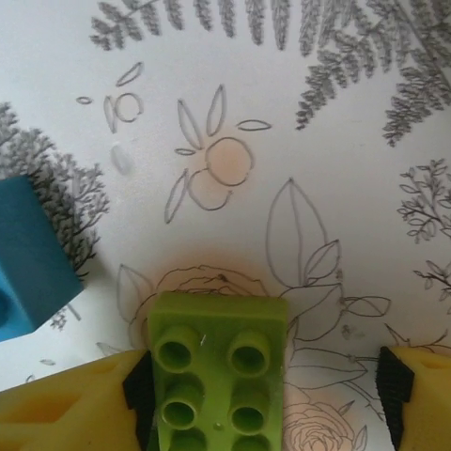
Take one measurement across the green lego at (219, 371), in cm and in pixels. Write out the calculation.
Real size ≈ 3.1 cm
Opposite edges: (153, 371), (283, 371)
Size in pixels = 283 − 153 = 130 px
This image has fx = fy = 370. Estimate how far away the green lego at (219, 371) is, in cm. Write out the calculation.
Distance from the camera = focal length × real size / size in pixels = 370 × 3.1 / 130 = 8.8 cm
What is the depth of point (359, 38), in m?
0.07
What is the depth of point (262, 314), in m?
0.08
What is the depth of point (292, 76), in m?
0.07
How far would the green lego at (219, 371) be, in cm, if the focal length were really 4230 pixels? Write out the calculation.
Distance from the camera = focal length × real size / size in pixels = 4230 × 3.1 / 130 = 100.9 cm
